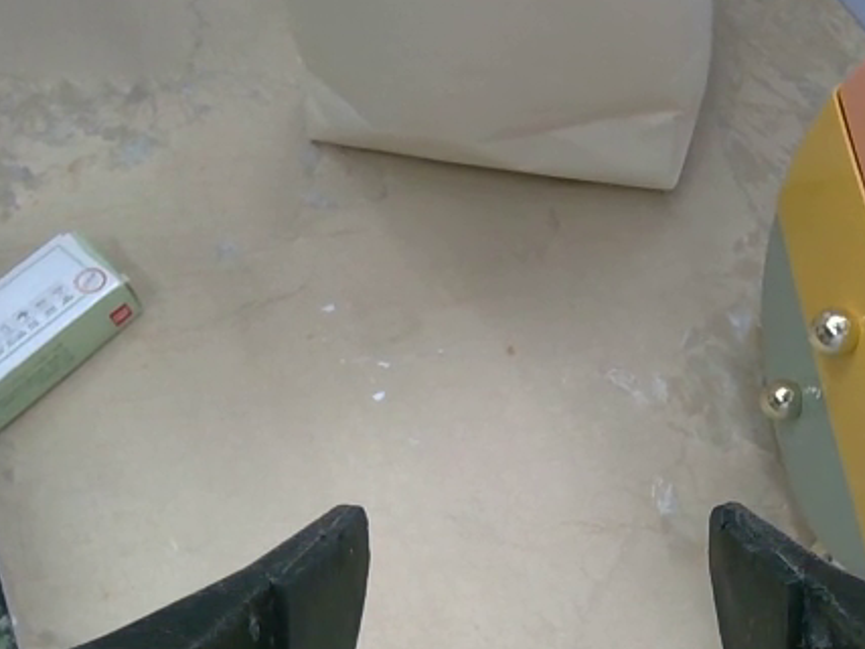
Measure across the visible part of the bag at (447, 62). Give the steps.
Actual size ~ 25.2 cm
Edge pixels: (306, 62), (708, 62)
Size in the image = 708 - 306 = 402 px
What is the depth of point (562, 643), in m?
0.437
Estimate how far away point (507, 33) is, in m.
0.438
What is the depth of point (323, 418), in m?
0.481
